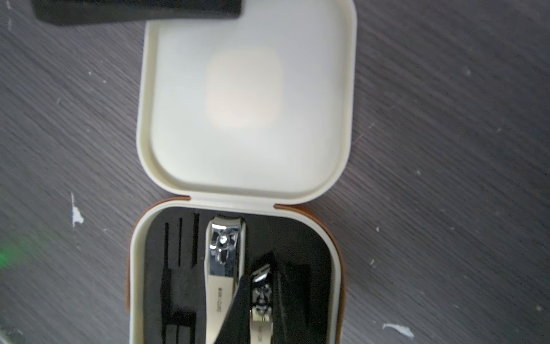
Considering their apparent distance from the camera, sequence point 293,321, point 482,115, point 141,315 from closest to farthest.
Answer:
point 293,321 → point 482,115 → point 141,315

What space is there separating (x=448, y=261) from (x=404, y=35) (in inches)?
4.18

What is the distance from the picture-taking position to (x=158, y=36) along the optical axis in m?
0.104

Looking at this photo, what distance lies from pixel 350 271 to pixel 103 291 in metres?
0.153

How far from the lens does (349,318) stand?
4.15 inches

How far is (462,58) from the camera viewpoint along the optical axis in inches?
3.56

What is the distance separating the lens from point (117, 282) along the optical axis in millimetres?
122

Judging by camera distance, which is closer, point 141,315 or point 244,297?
point 244,297

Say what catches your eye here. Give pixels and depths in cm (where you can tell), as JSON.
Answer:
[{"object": "large clipper", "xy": [224, 262], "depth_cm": 9.6}, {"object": "small clipper", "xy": [261, 323]}, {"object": "black insert", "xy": [179, 282], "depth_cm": 10.9}]

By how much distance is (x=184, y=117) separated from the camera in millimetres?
106

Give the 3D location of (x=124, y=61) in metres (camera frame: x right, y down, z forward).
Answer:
(-0.082, -0.059, 0.109)

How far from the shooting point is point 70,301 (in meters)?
0.127

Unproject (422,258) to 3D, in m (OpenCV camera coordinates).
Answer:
(0.079, 0.041, 0.099)

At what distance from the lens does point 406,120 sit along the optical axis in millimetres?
95

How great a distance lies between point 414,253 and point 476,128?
0.063 meters

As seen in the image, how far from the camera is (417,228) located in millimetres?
98

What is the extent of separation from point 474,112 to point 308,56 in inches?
3.25

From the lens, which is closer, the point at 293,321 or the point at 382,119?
the point at 293,321
